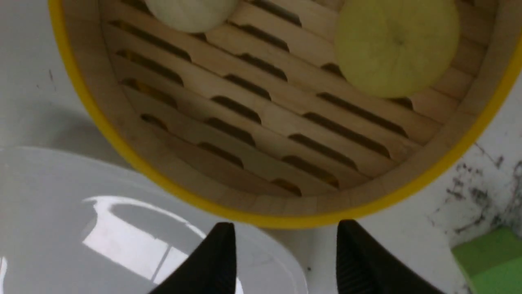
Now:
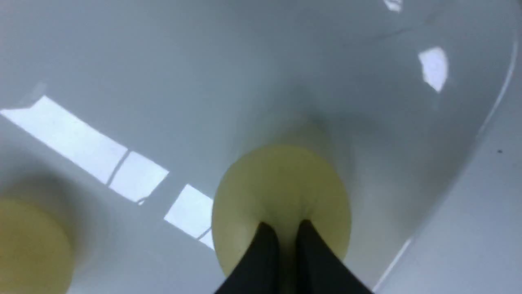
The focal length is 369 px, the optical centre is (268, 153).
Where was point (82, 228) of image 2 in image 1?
out of view
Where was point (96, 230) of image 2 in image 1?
out of view
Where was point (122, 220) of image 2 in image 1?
out of view
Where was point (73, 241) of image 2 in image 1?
out of view
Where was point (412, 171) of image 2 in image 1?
out of view
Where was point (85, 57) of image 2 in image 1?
[114, 272]
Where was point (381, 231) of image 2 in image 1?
out of view
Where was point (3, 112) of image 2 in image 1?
out of view
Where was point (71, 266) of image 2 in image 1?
out of view
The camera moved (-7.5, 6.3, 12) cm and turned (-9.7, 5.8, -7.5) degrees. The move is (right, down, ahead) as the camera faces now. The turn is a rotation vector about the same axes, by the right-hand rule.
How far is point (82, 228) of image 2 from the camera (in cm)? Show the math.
In image 1: out of view, so can't triangulate
Depth ≈ 17.3 cm
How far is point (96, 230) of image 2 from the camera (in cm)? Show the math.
In image 1: out of view, so can't triangulate
Depth ≈ 17.2 cm
